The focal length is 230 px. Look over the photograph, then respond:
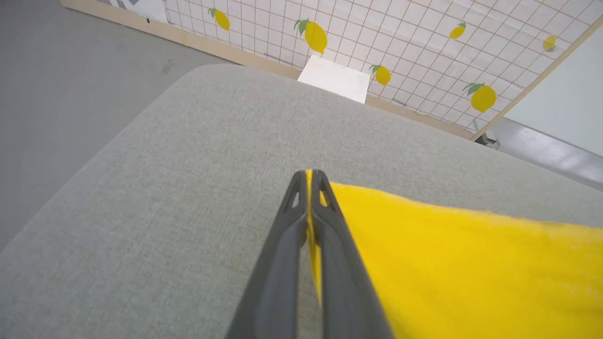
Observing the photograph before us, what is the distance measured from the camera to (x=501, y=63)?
2.140ft

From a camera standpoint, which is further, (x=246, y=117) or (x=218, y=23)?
(x=218, y=23)

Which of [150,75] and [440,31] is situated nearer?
[440,31]

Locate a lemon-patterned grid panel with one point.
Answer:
(423, 43)

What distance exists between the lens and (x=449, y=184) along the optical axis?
267 mm

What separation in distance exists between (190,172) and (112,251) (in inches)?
3.45

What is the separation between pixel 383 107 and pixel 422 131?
23.04 inches

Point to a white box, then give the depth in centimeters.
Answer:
(334,77), 75.4 centimeters

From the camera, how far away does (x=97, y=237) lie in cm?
18.0

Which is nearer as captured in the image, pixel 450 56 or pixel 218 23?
pixel 450 56

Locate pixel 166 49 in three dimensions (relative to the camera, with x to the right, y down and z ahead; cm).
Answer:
(-54.0, -44.7, 90.4)

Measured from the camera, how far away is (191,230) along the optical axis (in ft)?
0.625

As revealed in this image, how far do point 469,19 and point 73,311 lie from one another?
0.902 meters

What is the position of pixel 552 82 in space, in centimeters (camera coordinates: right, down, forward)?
(92.1, -28.9, 79.4)

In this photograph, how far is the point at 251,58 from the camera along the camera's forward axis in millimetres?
878

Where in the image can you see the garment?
(471,272)

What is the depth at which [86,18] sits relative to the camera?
0.940 m

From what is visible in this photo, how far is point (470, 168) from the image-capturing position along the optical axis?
295 millimetres

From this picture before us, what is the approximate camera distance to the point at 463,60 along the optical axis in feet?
2.227

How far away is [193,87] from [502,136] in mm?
1280
